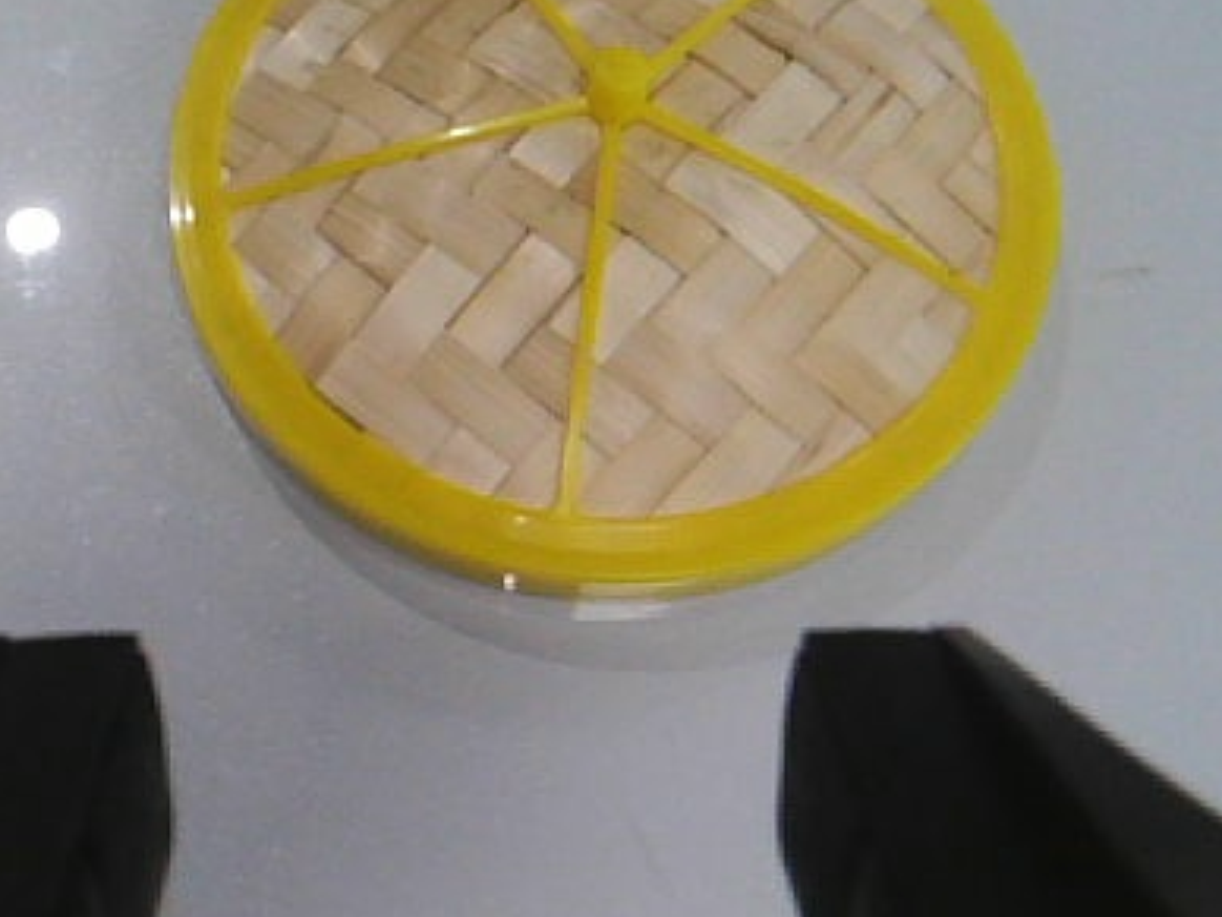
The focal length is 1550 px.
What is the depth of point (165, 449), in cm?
37.1
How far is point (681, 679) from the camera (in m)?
0.349
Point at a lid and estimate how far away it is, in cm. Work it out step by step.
Pixel: (615, 187)
Edges: (174, 206), (1056, 206)
Size in the image = 1056 - 174 = 882 px
True size ~ 21.6 cm
Depth = focal length * true size / size in the image = 1550 * 21.6 / 882 = 38.0 cm
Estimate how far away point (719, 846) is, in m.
0.333
